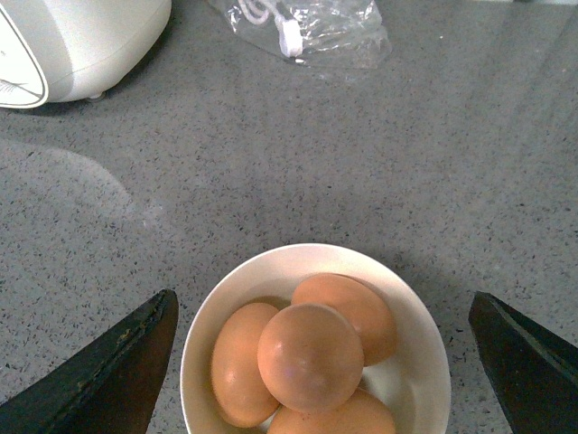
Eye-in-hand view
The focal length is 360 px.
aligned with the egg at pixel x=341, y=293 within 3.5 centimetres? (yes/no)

no

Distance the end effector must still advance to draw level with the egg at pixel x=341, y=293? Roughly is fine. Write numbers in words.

six centimetres

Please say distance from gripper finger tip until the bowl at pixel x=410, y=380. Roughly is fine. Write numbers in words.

ten centimetres

